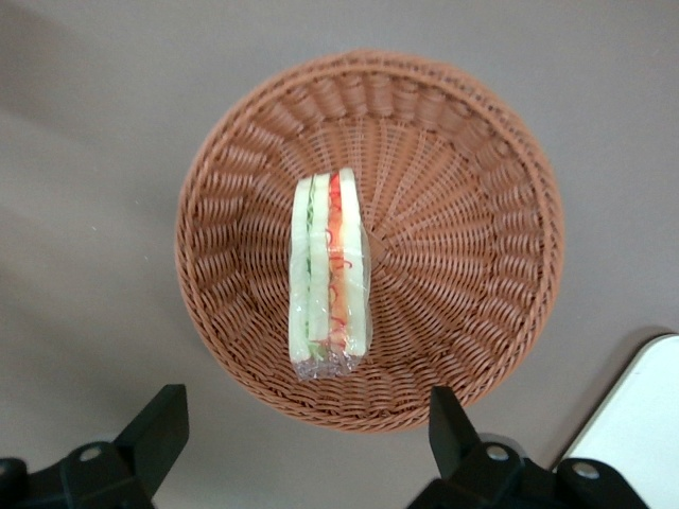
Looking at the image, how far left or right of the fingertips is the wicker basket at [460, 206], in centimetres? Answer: right by 11.1
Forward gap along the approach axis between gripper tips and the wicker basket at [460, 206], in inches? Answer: 7.4
